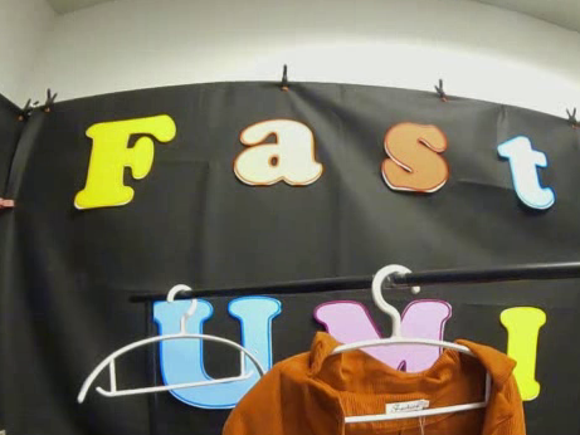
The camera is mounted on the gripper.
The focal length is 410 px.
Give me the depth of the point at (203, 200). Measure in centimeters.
107.0 centimeters
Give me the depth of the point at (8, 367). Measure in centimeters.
83.2 centimeters
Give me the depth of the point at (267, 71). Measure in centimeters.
127.5 centimeters
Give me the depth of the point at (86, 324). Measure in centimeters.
92.7 centimeters
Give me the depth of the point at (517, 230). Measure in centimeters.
107.1 centimeters
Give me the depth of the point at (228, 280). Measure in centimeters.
99.9 centimeters
